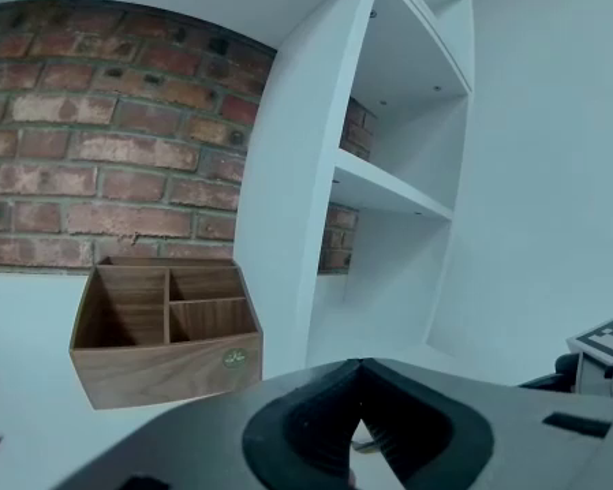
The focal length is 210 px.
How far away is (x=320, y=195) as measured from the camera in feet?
0.50

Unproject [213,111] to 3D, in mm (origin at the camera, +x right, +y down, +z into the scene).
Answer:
(-184, -250, 356)

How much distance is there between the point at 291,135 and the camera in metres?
0.19

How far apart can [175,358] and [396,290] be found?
36.4 cm

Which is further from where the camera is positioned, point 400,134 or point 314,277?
point 400,134

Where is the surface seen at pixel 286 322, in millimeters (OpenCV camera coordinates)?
(-20, 68, 178)

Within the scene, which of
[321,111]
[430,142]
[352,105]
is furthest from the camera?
[352,105]

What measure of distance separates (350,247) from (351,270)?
4.96 inches

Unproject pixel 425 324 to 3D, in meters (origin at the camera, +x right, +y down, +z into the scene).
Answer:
(0.210, 0.144, 0.313)

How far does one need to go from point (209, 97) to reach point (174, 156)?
0.13m

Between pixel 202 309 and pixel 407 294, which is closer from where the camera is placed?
pixel 202 309

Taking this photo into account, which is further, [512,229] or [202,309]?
[512,229]

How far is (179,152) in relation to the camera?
0.35 m

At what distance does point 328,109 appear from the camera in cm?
14.6

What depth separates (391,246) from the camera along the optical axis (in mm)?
389

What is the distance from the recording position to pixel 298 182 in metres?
0.17

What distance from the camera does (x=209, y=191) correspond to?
0.39m

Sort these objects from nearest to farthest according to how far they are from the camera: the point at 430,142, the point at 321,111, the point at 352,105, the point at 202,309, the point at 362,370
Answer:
the point at 362,370 → the point at 321,111 → the point at 202,309 → the point at 430,142 → the point at 352,105

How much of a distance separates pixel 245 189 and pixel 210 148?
147mm

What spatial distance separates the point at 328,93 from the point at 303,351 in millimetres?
218

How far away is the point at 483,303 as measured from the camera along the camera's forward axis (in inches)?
15.67

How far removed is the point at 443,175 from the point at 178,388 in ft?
1.56

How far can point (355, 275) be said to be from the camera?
0.47 m
